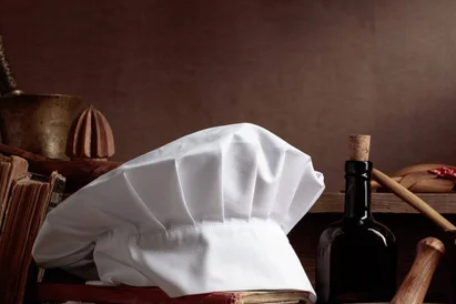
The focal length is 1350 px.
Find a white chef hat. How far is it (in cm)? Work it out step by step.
Position in the image: (191, 216)
Endpoints: (36, 245), (322, 190)
Size in pixels = √((322 - 36)² + (245 - 190)²) = 291 px
Actual size ≈ 34.1 cm
Distance from the camera = focal length · actual size / size in pixels = 1350 · 34.1 / 291 = 158.2 cm
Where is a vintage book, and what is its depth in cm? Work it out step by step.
Position in the image: (164, 300)
Endpoints: (33, 293), (304, 300)
Size in pixels = √((304 - 33)² + (300 - 293)²) = 271 px
Actual size ≈ 31.9 cm
Distance from the camera = focal length · actual size / size in pixels = 1350 · 31.9 / 271 = 158.9 cm
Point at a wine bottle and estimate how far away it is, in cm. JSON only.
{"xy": [354, 249], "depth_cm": 179.4}
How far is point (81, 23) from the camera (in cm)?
244.9
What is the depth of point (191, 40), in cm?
245.7
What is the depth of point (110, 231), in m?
1.63
